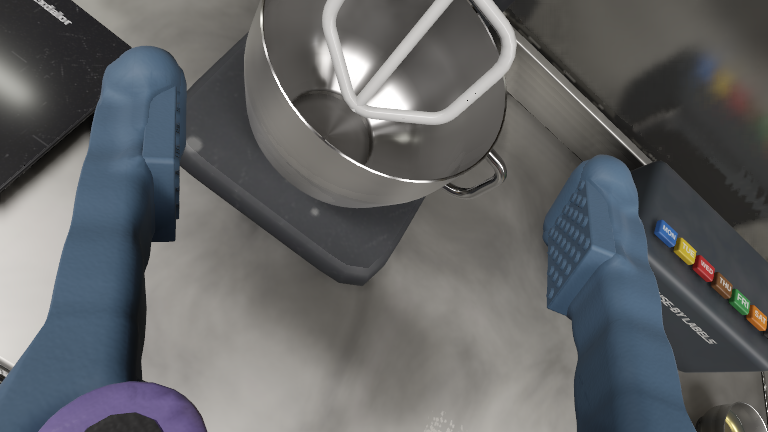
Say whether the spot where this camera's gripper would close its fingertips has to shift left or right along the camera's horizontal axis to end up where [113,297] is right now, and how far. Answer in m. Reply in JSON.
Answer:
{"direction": "left", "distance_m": 0.037}

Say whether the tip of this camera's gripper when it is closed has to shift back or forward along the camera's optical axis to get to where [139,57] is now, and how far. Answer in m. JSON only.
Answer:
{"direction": "back", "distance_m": 0.027}

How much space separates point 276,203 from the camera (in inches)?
17.75

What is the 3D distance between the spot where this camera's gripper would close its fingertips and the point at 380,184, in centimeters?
20.3

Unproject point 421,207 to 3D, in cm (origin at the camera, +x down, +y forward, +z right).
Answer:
(-1.0, 56.8, 4.3)

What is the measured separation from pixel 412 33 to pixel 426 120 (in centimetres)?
5.6

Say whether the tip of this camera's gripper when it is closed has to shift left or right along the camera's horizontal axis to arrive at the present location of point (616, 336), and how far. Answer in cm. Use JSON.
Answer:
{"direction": "right", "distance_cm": 4.2}

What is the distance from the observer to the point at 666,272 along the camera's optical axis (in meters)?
0.548

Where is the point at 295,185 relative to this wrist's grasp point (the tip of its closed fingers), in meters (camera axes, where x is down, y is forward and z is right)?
(-0.006, 0.264, -0.071)

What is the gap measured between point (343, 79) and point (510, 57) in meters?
0.107

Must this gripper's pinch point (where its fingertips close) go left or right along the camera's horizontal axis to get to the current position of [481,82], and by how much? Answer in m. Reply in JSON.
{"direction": "right", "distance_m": 0.062}

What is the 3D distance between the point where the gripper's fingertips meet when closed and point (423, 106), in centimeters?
36.6

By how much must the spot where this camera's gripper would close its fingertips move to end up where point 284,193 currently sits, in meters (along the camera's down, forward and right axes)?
(-0.003, 0.322, -0.091)

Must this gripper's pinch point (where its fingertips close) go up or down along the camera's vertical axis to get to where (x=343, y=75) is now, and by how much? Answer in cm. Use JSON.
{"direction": "up", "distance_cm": 7.5}

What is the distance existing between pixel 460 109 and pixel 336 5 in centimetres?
10.1

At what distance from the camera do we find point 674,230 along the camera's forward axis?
556mm

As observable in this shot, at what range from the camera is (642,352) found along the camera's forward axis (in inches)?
3.43

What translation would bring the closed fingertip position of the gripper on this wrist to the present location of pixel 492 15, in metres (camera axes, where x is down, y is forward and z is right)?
(-0.099, 0.157, 0.064)

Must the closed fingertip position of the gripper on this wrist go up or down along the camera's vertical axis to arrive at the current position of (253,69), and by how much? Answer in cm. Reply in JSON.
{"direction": "up", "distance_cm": 8.0}

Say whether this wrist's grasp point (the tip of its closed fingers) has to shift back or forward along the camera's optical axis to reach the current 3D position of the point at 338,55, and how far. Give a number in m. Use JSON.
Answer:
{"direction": "forward", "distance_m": 0.188}
